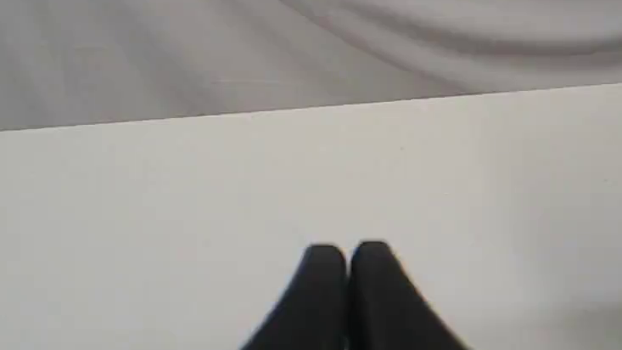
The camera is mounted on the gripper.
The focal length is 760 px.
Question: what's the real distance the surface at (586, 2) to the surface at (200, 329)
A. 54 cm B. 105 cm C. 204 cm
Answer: B

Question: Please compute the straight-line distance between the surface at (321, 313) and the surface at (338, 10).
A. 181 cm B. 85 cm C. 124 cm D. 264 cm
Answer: C

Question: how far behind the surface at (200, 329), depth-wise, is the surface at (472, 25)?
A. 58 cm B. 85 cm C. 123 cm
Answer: B

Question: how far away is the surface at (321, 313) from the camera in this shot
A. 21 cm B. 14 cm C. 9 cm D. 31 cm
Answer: C

